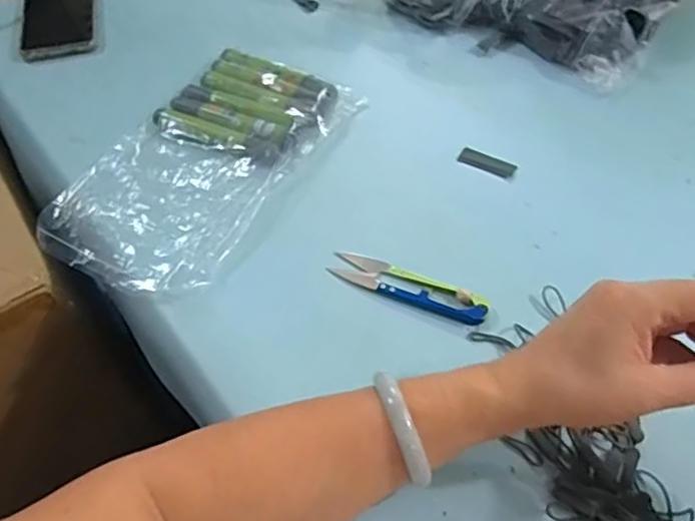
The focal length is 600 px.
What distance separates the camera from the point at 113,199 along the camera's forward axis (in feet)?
1.626

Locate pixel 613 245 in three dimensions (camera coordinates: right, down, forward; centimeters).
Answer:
(20.3, -1.1, 45.4)

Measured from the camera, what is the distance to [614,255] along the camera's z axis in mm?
449

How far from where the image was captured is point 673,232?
46.2 cm

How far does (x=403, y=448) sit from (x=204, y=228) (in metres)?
0.240

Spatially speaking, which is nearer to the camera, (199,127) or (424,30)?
(199,127)

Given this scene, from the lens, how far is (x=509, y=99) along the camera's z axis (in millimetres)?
562

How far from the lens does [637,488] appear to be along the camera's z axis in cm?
34.1

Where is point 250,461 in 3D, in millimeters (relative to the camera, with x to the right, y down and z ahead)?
(-50, 103, 307)

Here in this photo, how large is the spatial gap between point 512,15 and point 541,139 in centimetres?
15.6

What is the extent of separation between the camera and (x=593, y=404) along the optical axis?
298 mm

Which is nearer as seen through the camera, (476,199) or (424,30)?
(476,199)

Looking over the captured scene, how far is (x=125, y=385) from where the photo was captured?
0.580 meters

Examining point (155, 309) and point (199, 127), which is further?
point (199, 127)

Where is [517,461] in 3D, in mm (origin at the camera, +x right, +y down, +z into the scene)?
(103, 122, 362)

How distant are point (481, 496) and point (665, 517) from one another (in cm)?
10.2

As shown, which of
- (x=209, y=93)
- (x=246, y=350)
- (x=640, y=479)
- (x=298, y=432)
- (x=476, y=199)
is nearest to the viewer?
(x=298, y=432)

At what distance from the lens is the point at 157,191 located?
1.618 feet

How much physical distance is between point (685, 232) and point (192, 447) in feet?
1.285

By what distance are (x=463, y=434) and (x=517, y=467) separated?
6.5 cm

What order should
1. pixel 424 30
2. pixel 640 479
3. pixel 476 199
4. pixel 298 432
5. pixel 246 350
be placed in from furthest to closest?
pixel 424 30, pixel 476 199, pixel 246 350, pixel 640 479, pixel 298 432

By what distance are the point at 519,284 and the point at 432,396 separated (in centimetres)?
15.2

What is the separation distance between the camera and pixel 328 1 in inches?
26.25
